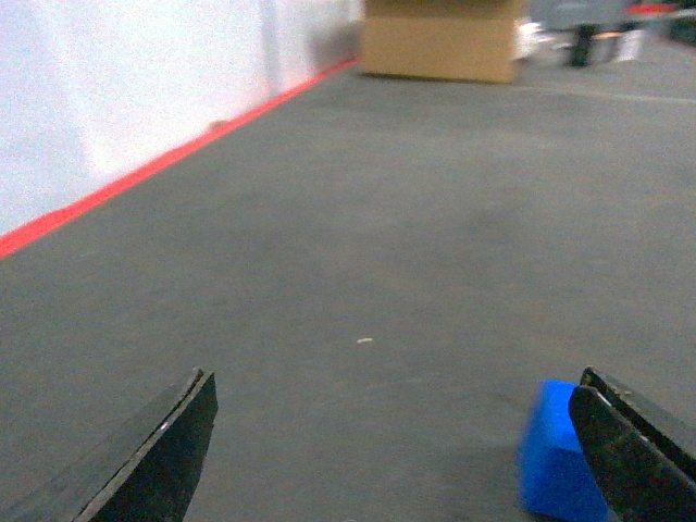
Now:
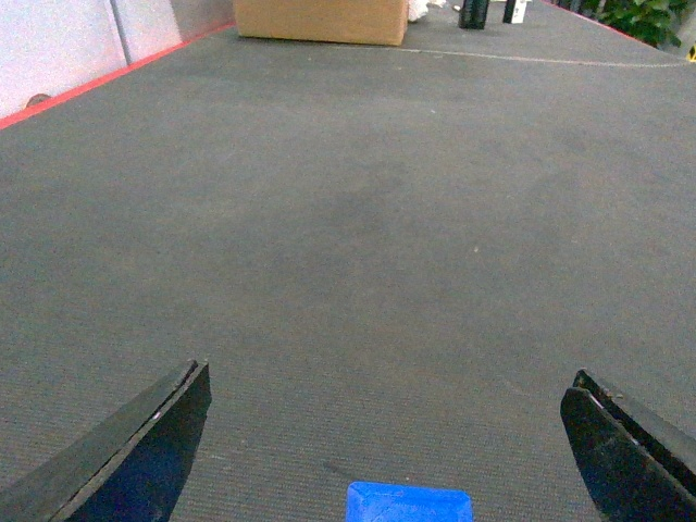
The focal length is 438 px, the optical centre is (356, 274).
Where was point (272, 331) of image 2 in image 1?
[440, 305]
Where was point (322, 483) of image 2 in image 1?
[495, 405]
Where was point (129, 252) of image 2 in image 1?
[319, 243]
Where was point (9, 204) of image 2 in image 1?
[222, 203]
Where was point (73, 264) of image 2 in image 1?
[281, 248]
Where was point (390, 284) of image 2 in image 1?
[528, 281]
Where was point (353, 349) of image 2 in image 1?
[505, 323]
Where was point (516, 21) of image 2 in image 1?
[623, 59]
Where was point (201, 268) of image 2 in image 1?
[376, 257]
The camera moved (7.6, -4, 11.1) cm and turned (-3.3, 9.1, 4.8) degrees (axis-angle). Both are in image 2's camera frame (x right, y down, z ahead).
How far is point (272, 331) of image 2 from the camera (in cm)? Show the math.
Same point in image 1: (440, 305)
Lens distortion: small
Corrected for the turn = (440, 305) rotated by (3.3, -9.1, -4.8) degrees = (371, 275)
Shift in x = 371 - 272 = 99 px
Pixels from centre = 371 - 356 = 15 px
Depth = (focal length * move right - pixels from centre * move ahead) / shift = (438 * 7.6 - 15 * 11.1) / 99 = (3328.8 - 166.5) / 99 = 3162.3 / 99 = 31.9 cm
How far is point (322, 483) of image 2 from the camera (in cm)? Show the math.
Same point in image 1: (495, 405)
Lens distortion: small
Corrected for the turn = (495, 405) rotated by (3.3, -9.1, -4.8) degrees = (429, 365)
Shift in y = 365 - 483 = -118 px
Pixels from centre = 365 - 274 = 91 px
Depth = (focal length * move down - pixels from centre * move ahead) / shift = (438 * (-4) - 91 * 11.1) / (-118) = (-1752 - 1010.1) / (-118) = -2762.1 / (-118) = 23.4 cm
